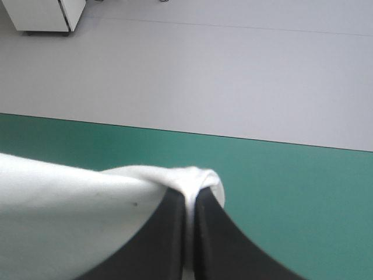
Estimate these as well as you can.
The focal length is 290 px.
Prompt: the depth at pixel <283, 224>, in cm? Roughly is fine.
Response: around 49 cm

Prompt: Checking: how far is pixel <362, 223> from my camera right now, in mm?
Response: around 490 mm

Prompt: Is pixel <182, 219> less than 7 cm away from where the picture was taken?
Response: no

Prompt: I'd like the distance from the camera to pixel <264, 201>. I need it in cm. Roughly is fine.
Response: around 51 cm

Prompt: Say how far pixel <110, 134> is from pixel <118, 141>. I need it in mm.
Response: around 26 mm

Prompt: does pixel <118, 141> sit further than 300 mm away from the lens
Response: yes

